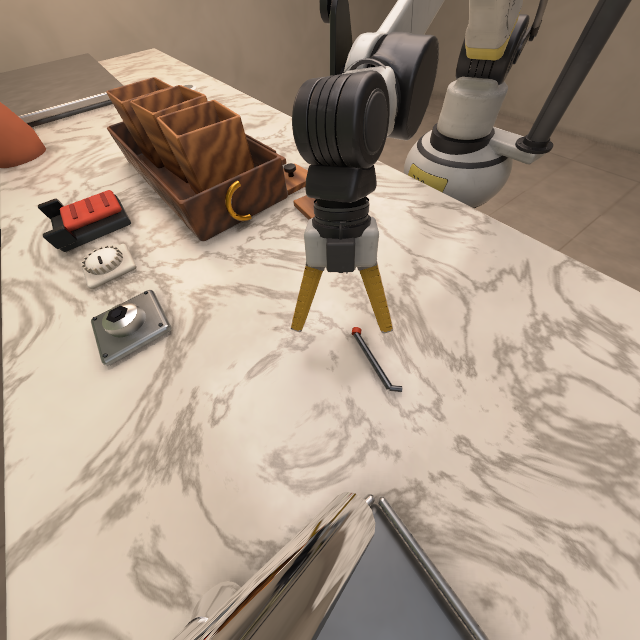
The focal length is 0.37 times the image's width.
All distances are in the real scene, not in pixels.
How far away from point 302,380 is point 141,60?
263.2cm

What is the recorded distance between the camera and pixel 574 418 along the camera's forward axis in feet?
1.231

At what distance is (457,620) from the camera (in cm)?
26.3

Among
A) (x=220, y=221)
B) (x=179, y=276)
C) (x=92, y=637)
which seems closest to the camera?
(x=92, y=637)

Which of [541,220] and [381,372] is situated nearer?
[381,372]

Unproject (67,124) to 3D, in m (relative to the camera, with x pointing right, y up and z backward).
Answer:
(-1.175, 0.910, -1.194)

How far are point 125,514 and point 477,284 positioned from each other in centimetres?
69.7

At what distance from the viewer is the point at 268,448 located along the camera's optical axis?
15.04 inches

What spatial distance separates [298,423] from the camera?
39.8 centimetres

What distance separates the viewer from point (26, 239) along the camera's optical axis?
0.716 meters

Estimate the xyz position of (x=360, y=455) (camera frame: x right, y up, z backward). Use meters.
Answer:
(0.058, -0.195, -0.369)

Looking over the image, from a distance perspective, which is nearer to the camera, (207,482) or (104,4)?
(207,482)

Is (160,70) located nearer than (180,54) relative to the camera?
Yes

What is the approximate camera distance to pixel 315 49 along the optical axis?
2901 millimetres

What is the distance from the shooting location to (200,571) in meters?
0.313

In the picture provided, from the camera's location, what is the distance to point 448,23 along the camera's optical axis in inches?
114.15

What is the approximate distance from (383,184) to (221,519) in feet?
2.724

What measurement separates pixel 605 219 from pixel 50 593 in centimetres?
308.3

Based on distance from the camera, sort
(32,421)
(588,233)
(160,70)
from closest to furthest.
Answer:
1. (32,421)
2. (160,70)
3. (588,233)

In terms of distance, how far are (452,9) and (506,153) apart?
3.702 meters

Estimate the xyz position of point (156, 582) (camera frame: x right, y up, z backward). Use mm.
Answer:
(-198, -317, -310)

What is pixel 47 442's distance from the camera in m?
0.409

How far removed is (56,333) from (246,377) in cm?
42.9
